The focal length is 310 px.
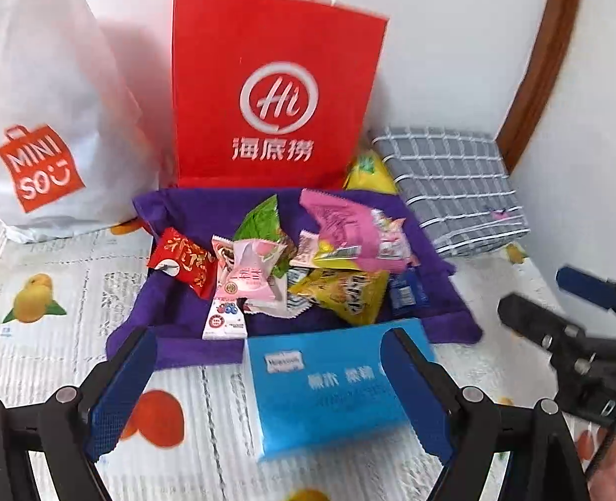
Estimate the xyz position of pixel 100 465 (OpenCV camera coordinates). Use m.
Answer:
(-0.156, 0.174, 0.156)

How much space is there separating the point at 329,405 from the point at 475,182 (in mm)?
507

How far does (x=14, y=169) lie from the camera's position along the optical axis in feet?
0.674

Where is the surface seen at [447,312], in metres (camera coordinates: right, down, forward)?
(0.155, 0.067, 0.310)

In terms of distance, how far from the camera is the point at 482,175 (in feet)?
1.748

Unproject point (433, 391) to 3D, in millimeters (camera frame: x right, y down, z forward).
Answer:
(37, 40, 77)

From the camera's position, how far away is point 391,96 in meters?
0.461

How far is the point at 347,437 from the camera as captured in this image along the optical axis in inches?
7.43

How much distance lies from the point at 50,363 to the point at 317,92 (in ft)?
1.289

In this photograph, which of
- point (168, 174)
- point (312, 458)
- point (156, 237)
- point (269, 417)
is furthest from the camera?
point (168, 174)

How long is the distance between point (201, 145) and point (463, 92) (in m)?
0.499

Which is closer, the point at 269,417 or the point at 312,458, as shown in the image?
the point at 269,417

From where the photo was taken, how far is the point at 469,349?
31.9cm

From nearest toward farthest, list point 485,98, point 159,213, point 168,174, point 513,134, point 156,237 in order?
point 156,237
point 159,213
point 168,174
point 485,98
point 513,134

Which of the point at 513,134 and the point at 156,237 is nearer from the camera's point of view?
the point at 156,237

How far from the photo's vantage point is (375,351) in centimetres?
22.8

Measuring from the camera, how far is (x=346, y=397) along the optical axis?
19.7 cm

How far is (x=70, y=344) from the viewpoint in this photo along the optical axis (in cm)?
21.6

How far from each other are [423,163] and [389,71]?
16.2 centimetres

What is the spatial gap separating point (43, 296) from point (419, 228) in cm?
47.0

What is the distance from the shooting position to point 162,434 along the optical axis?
0.632ft

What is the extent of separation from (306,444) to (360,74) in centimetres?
35.8
